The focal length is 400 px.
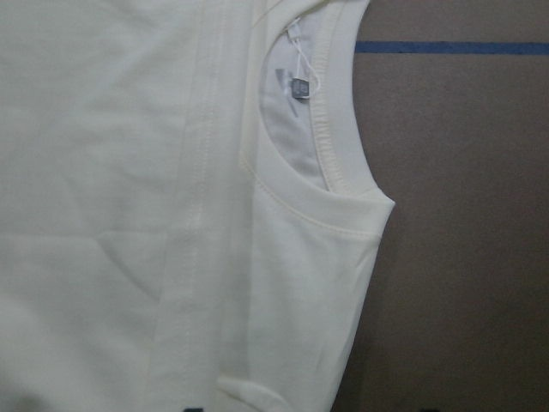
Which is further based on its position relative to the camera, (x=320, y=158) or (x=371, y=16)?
(x=371, y=16)

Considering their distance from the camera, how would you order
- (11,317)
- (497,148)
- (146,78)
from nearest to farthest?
(11,317)
(497,148)
(146,78)

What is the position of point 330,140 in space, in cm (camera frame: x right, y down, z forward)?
(3.5, -4.1, 25.0)

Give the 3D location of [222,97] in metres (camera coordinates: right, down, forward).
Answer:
(-0.035, -0.071, 0.264)

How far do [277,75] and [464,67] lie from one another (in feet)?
0.41

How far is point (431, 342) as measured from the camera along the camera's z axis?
206mm

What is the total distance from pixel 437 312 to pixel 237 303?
0.11 meters

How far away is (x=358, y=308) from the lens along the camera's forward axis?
0.21 m

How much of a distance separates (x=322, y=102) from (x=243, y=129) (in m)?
0.06

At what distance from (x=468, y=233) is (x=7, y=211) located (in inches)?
10.88

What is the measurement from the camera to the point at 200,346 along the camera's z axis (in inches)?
8.25

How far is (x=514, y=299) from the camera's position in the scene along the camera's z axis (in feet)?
0.69

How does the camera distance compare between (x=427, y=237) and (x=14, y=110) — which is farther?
(x=14, y=110)

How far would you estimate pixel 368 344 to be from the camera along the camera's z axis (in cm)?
20.7

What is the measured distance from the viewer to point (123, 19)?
29.6 cm

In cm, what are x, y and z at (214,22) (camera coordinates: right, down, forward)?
(-4.4, -13.3, 29.0)

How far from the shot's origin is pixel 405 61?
27.1cm

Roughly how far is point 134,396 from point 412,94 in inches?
9.53

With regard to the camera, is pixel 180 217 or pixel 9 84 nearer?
pixel 180 217

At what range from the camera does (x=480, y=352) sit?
20.3 centimetres

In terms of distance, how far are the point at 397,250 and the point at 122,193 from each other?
167 millimetres

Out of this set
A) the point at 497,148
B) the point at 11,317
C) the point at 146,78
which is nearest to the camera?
the point at 11,317

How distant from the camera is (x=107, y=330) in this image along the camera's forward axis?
0.21 m
